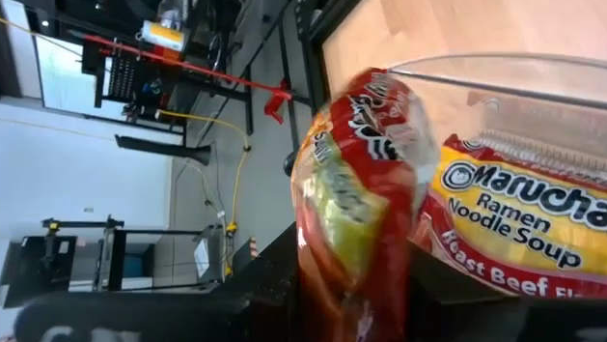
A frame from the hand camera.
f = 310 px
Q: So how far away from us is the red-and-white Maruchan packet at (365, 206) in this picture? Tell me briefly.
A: About 0.2 feet from the camera.
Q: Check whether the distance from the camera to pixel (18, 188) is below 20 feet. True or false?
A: true
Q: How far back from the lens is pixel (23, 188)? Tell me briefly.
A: The depth is 11.3 feet.
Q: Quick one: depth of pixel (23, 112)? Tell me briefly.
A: 11.5 feet from the camera.
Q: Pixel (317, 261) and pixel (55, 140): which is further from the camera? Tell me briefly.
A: Pixel (55, 140) sits farther back.
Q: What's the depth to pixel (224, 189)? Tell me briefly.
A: The camera is 10.3 feet from pixel (224, 189).
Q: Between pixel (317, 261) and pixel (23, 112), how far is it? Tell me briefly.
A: It's about 15.4 feet.
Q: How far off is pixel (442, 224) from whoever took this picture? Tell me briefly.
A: Its depth is about 0.6 feet.
